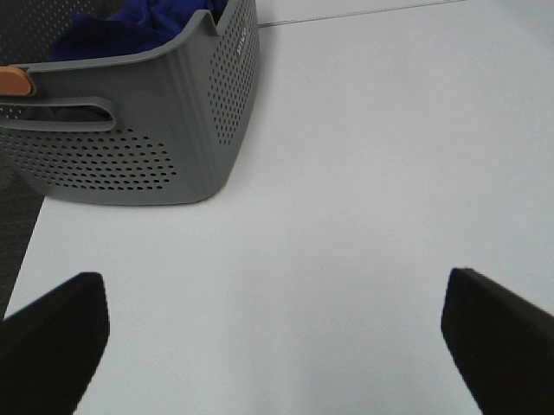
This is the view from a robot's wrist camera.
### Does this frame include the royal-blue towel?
yes

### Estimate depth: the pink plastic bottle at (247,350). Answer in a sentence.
I don't see any pink plastic bottle in this image.

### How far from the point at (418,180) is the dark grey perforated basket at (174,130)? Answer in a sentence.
It comes to 25.8 cm.

